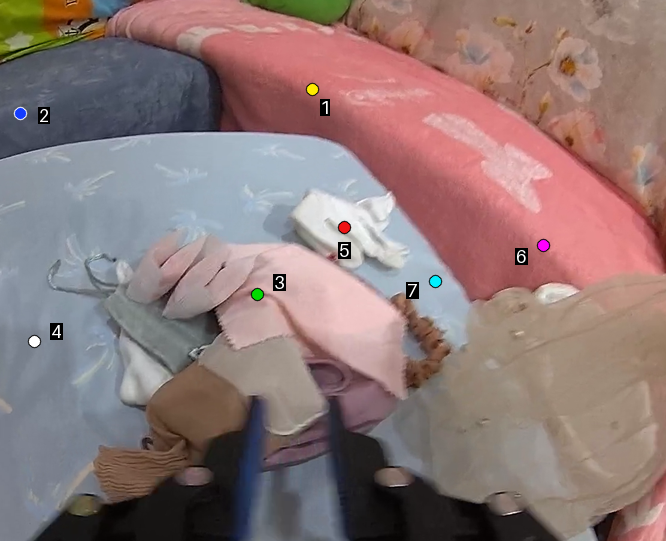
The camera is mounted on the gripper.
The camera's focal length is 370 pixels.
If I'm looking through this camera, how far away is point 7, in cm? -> 33.2 centimeters
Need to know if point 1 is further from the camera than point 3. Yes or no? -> Yes
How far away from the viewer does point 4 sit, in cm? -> 16.9 centimeters
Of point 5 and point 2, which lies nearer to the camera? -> Point 5
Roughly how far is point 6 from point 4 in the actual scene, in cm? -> 52.0 centimeters
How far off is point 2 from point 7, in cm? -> 59.0 centimeters
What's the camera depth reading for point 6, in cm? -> 41.5 centimeters
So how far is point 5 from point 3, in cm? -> 13.1 centimeters
